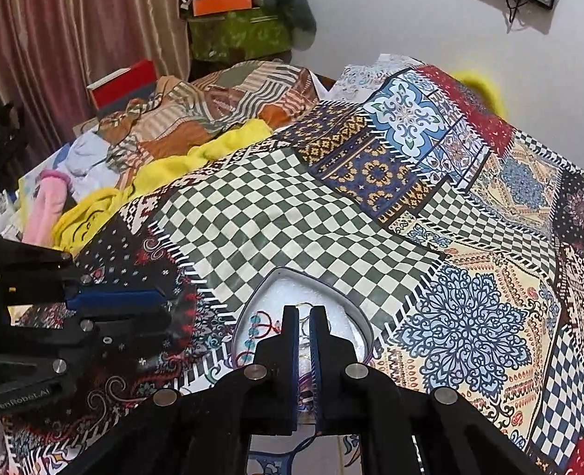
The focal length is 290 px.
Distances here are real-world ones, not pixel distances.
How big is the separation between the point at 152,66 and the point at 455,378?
4.152ft

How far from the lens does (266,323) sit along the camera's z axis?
208 mm

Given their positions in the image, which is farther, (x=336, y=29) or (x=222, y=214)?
(x=336, y=29)

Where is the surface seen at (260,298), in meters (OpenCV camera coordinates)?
(-0.025, 0.048, 0.221)

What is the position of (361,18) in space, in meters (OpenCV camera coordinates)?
(0.328, -1.058, 1.056)

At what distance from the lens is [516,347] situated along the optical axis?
0.592 ft

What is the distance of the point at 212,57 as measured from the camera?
51.37 inches

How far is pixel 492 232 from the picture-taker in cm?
31.8

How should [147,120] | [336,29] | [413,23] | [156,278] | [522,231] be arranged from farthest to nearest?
[336,29]
[413,23]
[147,120]
[522,231]
[156,278]

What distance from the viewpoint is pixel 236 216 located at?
11.07 inches

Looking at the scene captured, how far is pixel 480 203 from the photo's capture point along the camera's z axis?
0.367m

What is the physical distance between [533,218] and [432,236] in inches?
9.30

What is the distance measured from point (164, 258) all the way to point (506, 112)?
1.309m

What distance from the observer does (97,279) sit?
0.827 feet

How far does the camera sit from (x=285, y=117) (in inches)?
30.99

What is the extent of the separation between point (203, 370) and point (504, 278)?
30.4cm

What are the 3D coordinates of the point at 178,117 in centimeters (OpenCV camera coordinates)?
(-31.4, -33.2, 70.0)

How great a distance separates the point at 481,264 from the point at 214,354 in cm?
27.2

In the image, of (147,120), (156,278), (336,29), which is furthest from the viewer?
(336,29)

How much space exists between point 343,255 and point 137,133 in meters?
0.680

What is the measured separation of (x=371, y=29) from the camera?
1072 mm

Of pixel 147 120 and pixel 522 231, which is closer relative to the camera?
pixel 522 231

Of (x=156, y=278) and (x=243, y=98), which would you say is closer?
(x=156, y=278)
